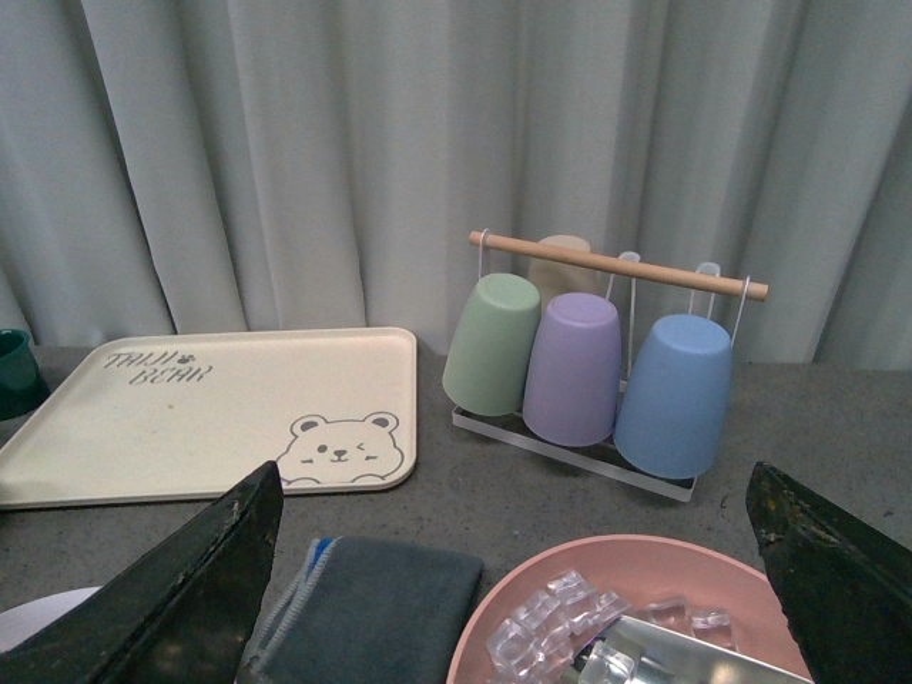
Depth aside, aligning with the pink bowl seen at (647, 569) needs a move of 0.10 m to the right and 0.20 m down.
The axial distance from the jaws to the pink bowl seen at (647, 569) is 0.14 m.
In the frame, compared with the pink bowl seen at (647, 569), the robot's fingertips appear higher.
